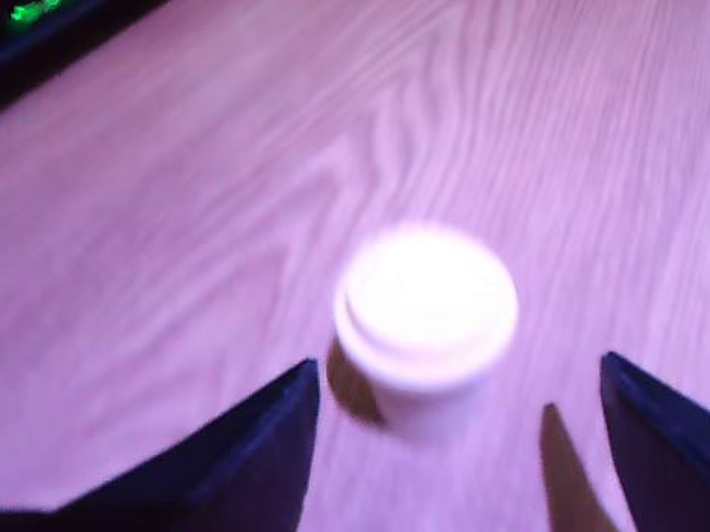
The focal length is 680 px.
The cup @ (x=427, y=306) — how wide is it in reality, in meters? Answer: Just about 0.034 meters.
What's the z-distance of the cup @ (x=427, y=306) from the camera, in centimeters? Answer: About 13.2 centimeters.
